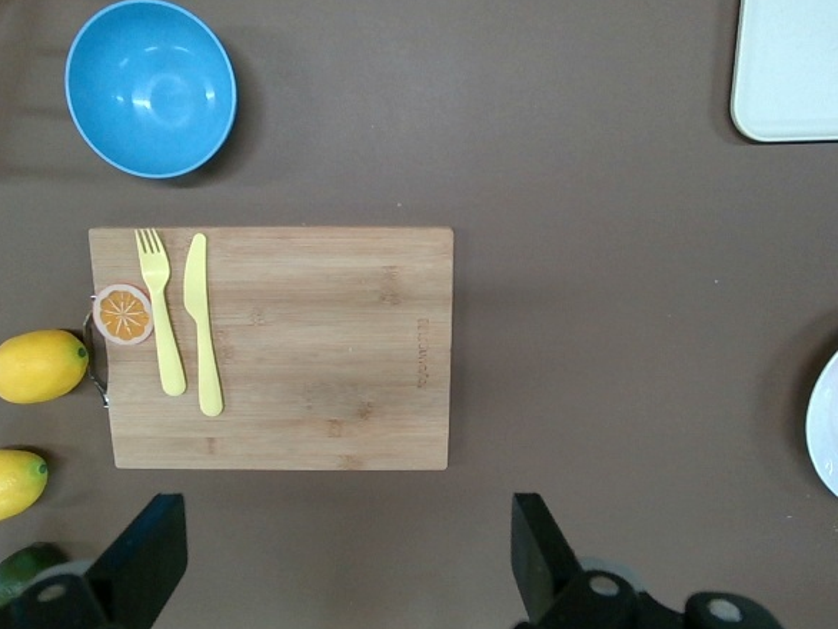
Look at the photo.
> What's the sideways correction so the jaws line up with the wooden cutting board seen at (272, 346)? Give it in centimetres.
Estimate: 9.5 cm left.
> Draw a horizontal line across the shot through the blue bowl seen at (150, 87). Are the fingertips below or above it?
In the shot, the fingertips are below the blue bowl seen at (150, 87).
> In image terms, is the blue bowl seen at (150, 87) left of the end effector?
Yes.
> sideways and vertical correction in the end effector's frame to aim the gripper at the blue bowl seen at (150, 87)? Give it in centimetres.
Go 19.0 cm left and 21.2 cm up.
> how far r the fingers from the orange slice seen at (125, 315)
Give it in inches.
16.3 in.
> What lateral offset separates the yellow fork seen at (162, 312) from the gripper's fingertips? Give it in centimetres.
Best guess: 19.4 cm left.
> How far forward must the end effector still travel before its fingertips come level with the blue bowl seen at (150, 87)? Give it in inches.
That'd be 12.8 in.
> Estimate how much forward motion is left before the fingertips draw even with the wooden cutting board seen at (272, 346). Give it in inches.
13.9 in in the pointing direction.
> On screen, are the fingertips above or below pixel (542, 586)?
The fingertips appear above pixel (542, 586) in the image.
